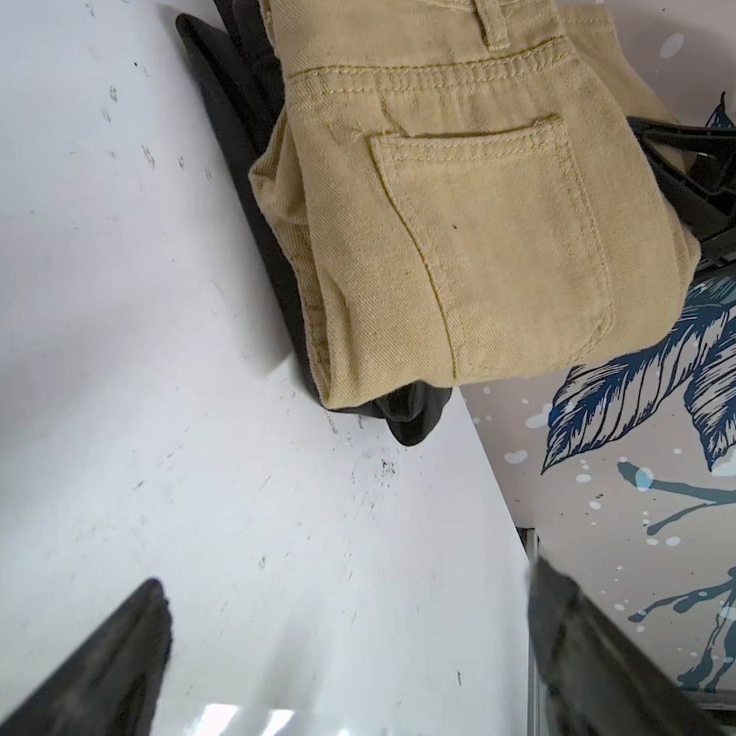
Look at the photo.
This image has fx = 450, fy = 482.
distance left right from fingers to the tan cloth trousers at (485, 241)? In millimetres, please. From here, 62 millimetres right.
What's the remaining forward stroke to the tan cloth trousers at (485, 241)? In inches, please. 5.6 inches from the fingertips.
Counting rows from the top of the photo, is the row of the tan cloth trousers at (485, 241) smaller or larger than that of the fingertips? The row number is smaller for the tan cloth trousers at (485, 241).
